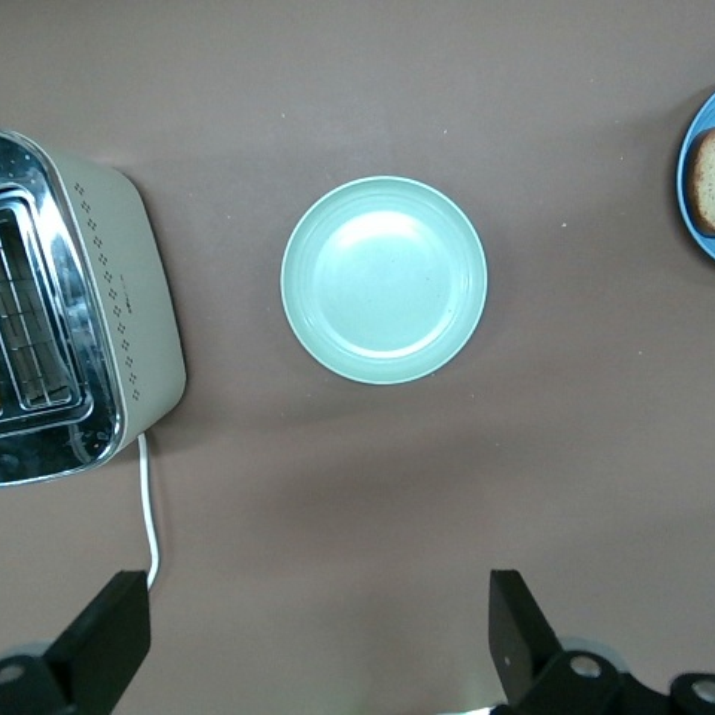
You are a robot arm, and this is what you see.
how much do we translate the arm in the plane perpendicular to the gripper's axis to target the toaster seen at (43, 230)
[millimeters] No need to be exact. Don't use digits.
Two hundred six millimetres to the left; one hundred thirty-three millimetres up.
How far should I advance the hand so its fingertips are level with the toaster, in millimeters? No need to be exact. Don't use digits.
Two hundred forty-one millimetres.
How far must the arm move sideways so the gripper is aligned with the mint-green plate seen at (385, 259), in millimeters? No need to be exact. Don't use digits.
Thirty-six millimetres to the right.
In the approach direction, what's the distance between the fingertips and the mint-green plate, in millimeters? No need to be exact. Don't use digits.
Four hundred eighteen millimetres.
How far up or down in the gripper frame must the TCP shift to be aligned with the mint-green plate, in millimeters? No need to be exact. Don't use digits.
One hundred twenty-eight millimetres up.
